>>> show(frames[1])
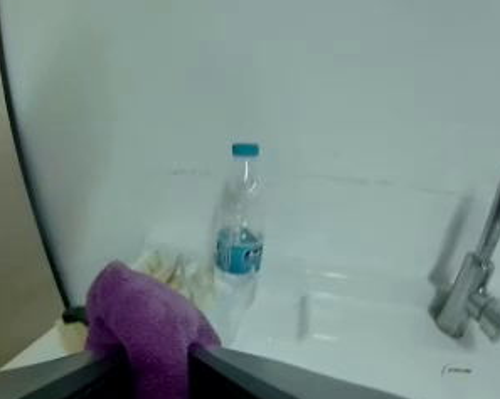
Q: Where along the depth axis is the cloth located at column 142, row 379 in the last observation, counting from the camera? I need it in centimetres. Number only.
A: 7.1
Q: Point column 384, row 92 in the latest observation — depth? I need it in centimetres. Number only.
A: 32.9
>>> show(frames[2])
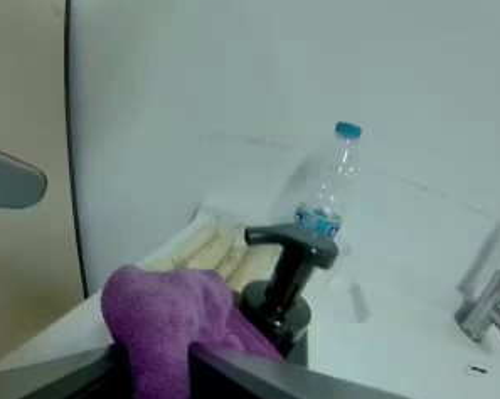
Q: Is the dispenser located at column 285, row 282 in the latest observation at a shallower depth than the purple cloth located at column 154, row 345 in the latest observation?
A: no
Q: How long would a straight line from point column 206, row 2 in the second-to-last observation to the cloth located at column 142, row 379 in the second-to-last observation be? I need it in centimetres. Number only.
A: 44.0
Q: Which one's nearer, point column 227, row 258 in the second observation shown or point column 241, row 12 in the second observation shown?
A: point column 227, row 258 in the second observation shown
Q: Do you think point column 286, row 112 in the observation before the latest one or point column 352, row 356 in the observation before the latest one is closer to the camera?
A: point column 352, row 356 in the observation before the latest one
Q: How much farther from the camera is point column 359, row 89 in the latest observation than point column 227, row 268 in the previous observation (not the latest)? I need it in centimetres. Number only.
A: 5.8
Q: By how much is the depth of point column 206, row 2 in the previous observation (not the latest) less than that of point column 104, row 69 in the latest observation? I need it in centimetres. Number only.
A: 9.2
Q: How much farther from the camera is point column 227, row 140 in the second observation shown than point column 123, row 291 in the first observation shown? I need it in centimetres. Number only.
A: 33.1
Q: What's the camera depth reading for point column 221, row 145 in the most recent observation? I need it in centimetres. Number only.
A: 42.1
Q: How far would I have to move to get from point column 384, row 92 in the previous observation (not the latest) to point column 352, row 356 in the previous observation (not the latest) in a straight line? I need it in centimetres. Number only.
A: 33.4
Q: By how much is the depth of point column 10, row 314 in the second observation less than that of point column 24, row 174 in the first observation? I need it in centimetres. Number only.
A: 13.5
